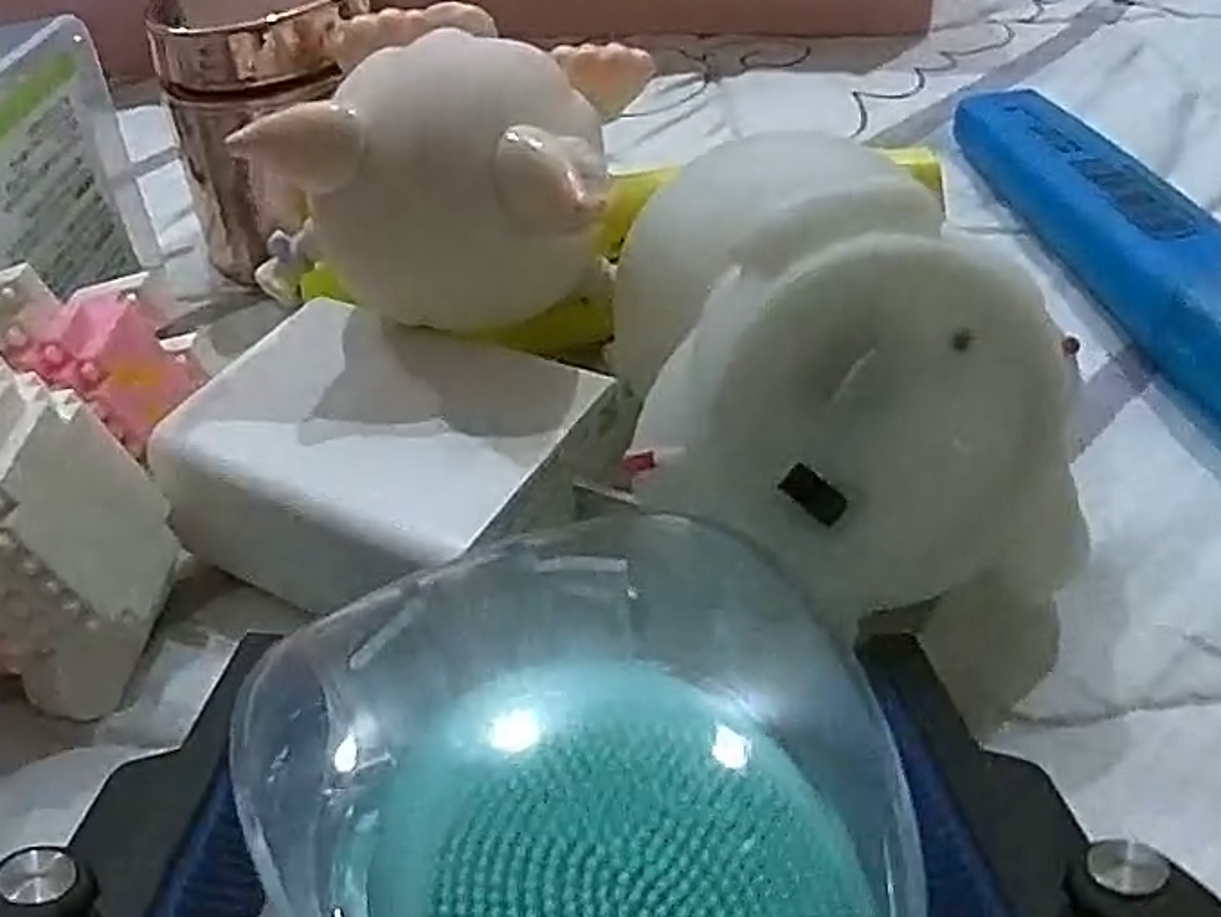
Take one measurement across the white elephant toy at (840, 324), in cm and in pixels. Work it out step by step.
True size ≈ 5.0 cm
Opposite edges: (828, 137), (859, 616)
Size in pixels = √((859 - 828)² + (616 - 137)²) = 480 px
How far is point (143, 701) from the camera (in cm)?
12.4
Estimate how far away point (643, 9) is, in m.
0.258
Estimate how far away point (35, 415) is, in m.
0.116
